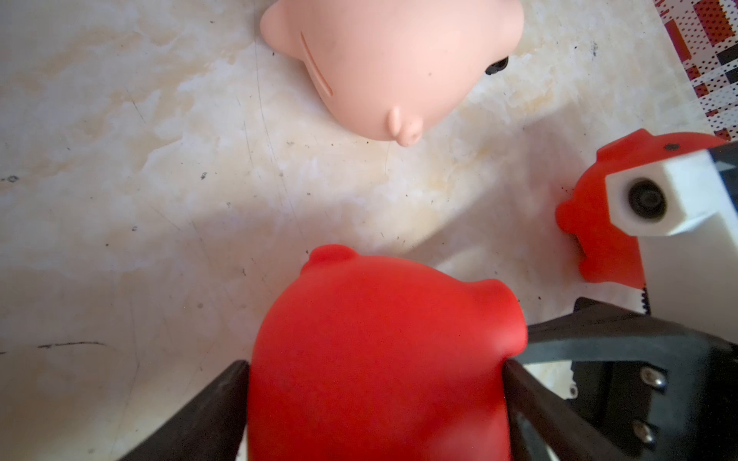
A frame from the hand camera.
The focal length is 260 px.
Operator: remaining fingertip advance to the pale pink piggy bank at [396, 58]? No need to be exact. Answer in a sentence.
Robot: The approach depth from the fingertips to the pale pink piggy bank at [396, 58] is about 0.07m.
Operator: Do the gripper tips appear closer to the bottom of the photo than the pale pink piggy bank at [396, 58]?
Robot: Yep.
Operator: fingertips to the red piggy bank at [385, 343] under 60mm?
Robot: yep
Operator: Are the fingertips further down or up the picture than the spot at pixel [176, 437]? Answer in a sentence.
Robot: In the picture, the fingertips appear further up.
